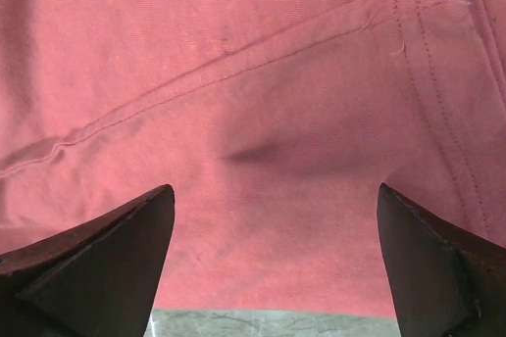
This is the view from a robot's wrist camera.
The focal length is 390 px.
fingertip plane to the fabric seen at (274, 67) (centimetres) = 3.5
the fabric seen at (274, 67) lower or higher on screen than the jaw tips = higher
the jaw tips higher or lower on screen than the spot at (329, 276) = higher
